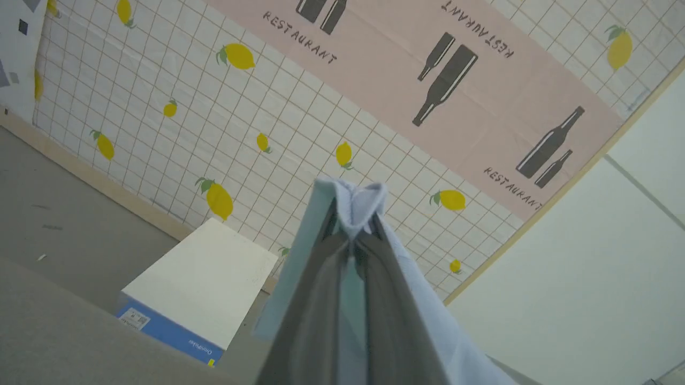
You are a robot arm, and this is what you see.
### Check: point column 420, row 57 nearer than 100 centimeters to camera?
Yes

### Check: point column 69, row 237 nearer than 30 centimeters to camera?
No

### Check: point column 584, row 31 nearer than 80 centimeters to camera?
Yes

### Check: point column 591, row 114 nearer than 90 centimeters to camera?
Yes

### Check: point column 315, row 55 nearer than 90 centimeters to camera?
Yes

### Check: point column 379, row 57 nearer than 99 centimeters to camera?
Yes

